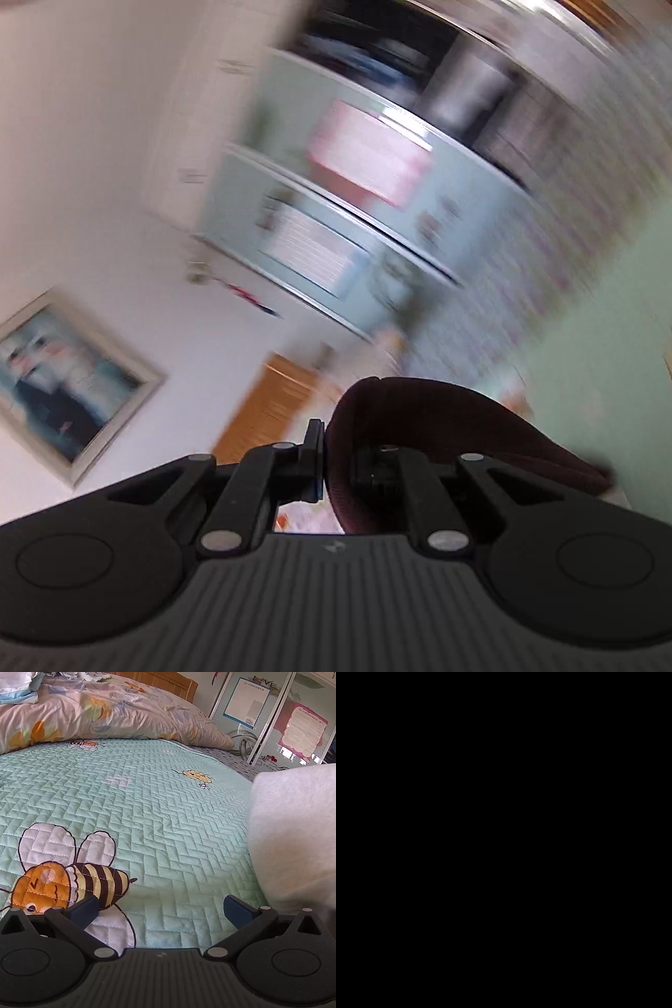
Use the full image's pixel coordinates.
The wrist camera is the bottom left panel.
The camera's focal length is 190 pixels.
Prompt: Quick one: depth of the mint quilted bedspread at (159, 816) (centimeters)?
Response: roughly 30.0 centimetres

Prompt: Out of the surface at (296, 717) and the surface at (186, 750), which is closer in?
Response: the surface at (186, 750)

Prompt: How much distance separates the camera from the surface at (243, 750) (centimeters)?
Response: roughly 212.7 centimetres

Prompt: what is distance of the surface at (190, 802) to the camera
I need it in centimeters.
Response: roughly 38.1 centimetres

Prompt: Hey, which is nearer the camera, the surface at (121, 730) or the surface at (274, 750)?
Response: the surface at (121, 730)

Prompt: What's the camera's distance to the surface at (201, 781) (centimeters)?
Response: roughly 51.3 centimetres

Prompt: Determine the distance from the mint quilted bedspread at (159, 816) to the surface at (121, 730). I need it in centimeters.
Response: roughly 44.8 centimetres

